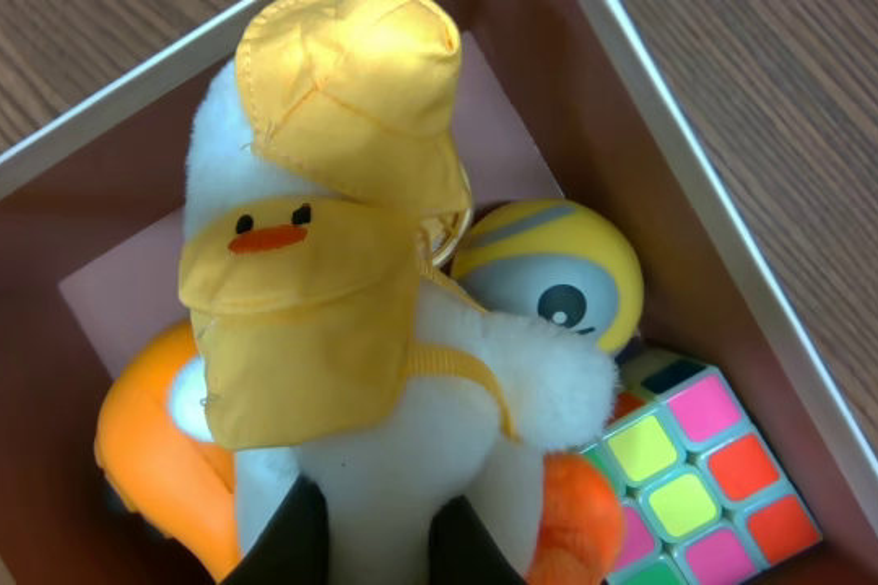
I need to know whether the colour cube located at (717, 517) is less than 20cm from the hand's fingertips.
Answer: Yes
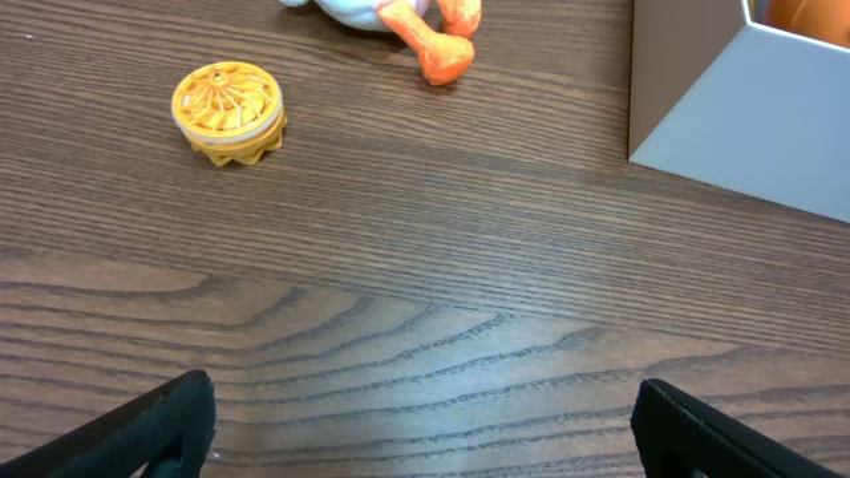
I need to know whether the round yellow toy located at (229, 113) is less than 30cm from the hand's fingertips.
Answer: Yes
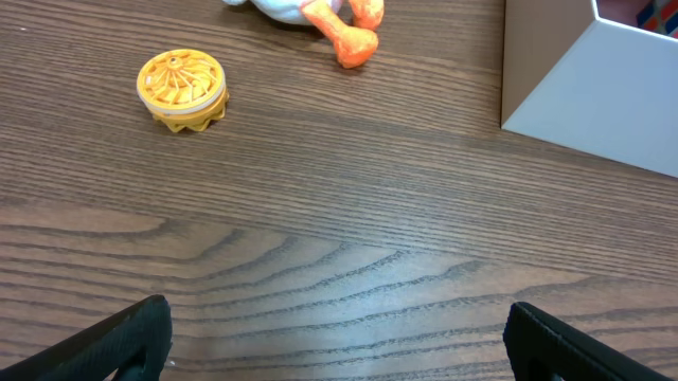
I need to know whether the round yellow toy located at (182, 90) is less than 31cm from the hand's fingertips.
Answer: Yes
